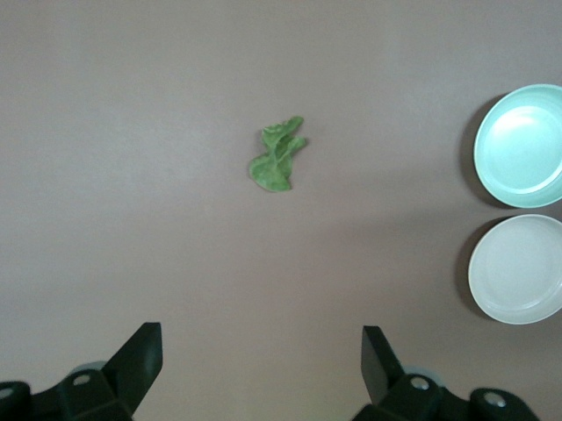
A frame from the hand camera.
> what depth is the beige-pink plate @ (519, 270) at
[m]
0.602
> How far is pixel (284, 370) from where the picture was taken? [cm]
62.9
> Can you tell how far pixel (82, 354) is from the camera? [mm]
619
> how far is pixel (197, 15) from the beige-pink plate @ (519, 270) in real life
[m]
0.700
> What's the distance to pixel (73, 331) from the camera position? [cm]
61.2
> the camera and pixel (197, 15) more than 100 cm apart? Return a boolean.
False
